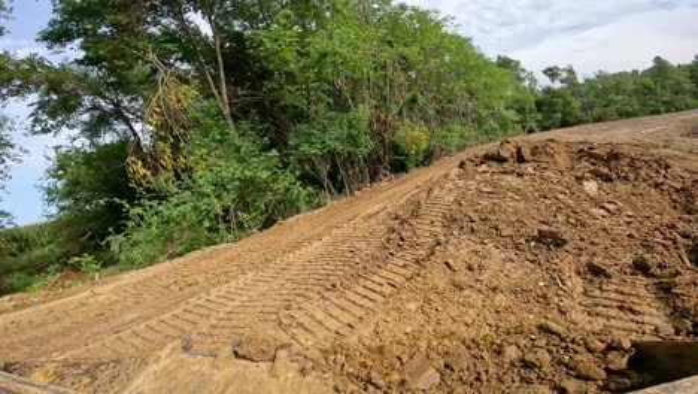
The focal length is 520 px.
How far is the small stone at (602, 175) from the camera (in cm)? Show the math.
Endpoints: (590, 169), (613, 180)
True span ≈ 27.4 cm
Span in pixels = √((613 − 590)² + (180 − 169)²) = 25 px
Depth = focal length × true span / span in pixels = 520 × 27.4 / 25 = 569.9 cm
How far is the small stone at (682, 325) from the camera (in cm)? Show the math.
Endpoints: (672, 325), (696, 325)
True span ≈ 15.1 cm
Span in pixels = 696 − 672 = 24 px
Depth = focal length × true span / span in pixels = 520 × 15.1 / 24 = 327.2 cm
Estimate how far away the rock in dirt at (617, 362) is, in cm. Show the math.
Endpoints: (605, 359), (628, 359)
True span ≈ 12.9 cm
Span in pixels = 628 − 605 = 23 px
Depth = focal length × true span / span in pixels = 520 × 12.9 / 23 = 291.7 cm
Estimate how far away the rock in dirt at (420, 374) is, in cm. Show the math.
Endpoints: (404, 374), (440, 374)
True span ≈ 21.5 cm
Span in pixels = 440 − 404 = 36 px
Depth = focal length × true span / span in pixels = 520 × 21.5 / 36 = 310.6 cm
